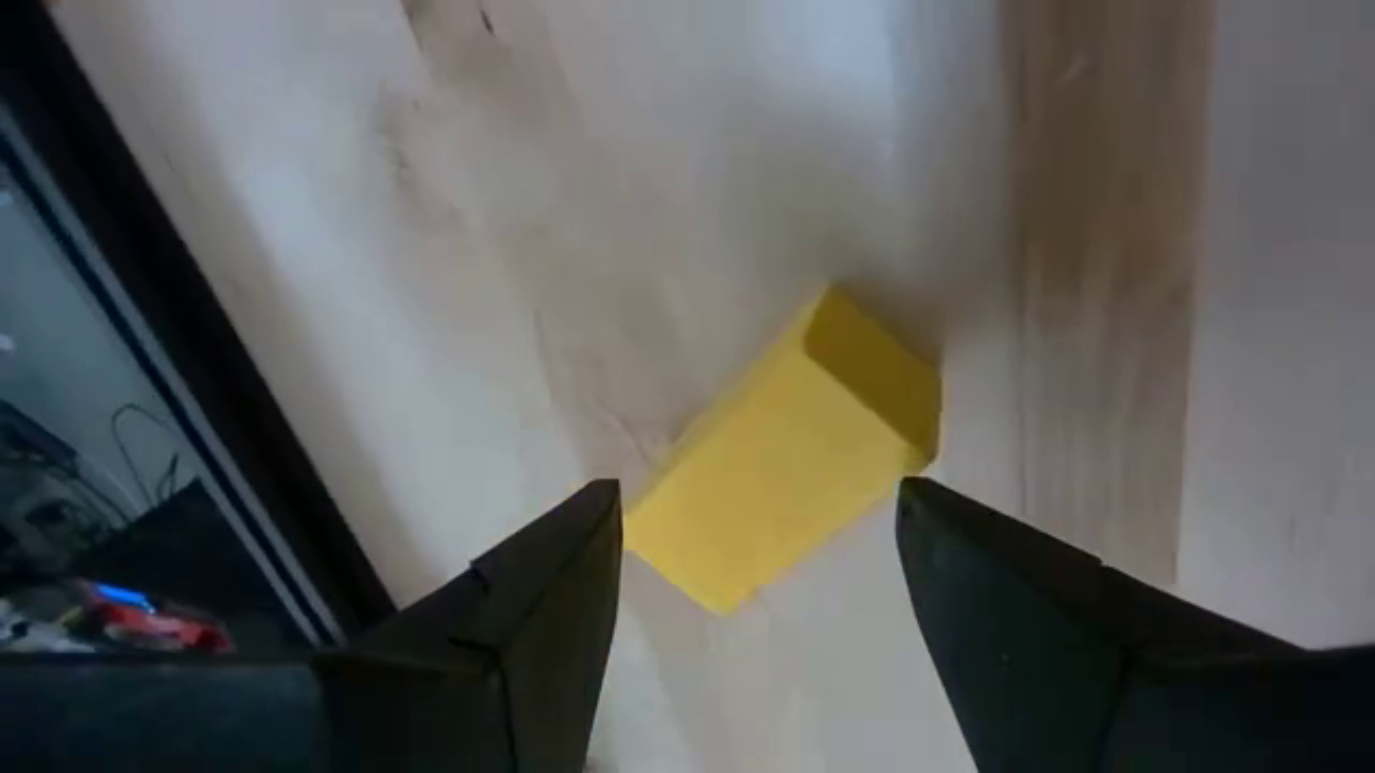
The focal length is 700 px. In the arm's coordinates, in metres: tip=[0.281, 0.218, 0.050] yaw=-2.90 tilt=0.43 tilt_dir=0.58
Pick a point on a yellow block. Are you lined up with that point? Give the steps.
Yellow block: at (804, 447)
Going straight down, the gripper lands at: (779, 476)
Gap right in the image ≈ 0.004 m
Gap up in the image ≈ 0.006 m
Image right, in the arm's axes = (cos(yaw), sin(yaw)) = (cos(-2.90), sin(-2.90)) = (-0.971, -0.239)
Image up, in the arm's axes = (-sin(yaw), cos(yaw)) = (0.239, -0.971)
Move = gap right × image right + gap up × image up = 0.004 × (-0.971, -0.239) + 0.006 × (0.239, -0.971) = (-0.002, -0.007) m
New position = tip + move = (0.281, 0.218) + (-0.002, -0.007) = (0.279, 0.211) m
Distance to move = √((-0.002)² + (-0.007)²) = 0.007 m
Lined up (within 0.02 m)? 0.007 < 0.02, so yes
